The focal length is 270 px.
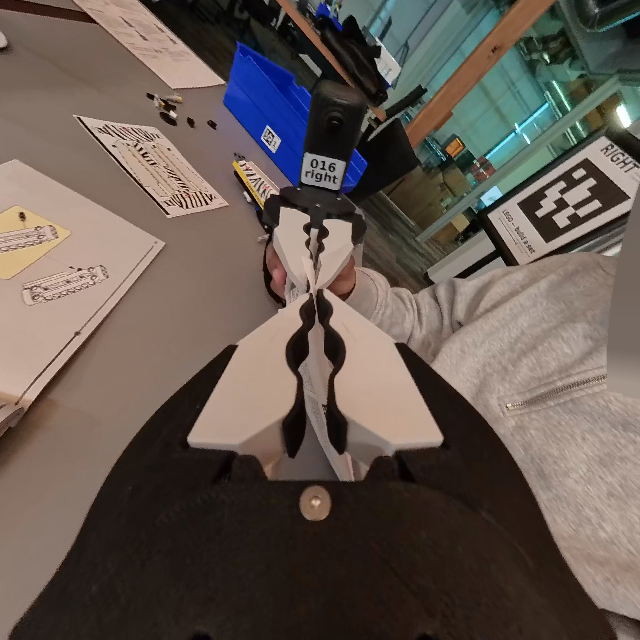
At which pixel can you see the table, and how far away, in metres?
(180, 311), 0.259 metres

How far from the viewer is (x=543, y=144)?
309.2 cm

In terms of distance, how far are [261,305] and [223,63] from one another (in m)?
3.476

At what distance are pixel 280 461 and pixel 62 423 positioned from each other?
0.517 ft

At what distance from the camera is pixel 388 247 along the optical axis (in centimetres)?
310.5

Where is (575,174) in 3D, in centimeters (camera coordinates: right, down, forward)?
(61.0, -34.6, 64.0)

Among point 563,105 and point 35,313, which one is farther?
point 563,105

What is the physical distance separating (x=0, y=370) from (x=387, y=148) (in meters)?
3.000

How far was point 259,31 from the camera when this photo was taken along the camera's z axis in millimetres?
3783

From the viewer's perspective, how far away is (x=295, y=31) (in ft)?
4.735

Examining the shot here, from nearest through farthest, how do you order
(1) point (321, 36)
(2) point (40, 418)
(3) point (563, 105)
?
1. (2) point (40, 418)
2. (1) point (321, 36)
3. (3) point (563, 105)

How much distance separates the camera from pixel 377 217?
11.370ft

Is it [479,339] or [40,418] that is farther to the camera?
[479,339]

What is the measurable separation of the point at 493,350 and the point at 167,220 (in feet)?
1.439

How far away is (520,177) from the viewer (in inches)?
136.83

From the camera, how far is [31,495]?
147mm

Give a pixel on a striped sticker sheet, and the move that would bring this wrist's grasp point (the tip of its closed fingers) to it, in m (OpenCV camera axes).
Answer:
(152, 165), offset (-0.209, -0.178, 0.183)

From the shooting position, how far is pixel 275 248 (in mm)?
193

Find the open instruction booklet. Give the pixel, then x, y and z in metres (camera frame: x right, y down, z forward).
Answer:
(79, 277), at (-0.193, -0.034, 0.216)

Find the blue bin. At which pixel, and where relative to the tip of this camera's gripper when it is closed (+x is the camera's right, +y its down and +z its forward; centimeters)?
(277, 114), offset (-8.2, -38.0, 36.4)

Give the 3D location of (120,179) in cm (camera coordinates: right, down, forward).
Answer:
(-21.9, -15.4, 29.4)
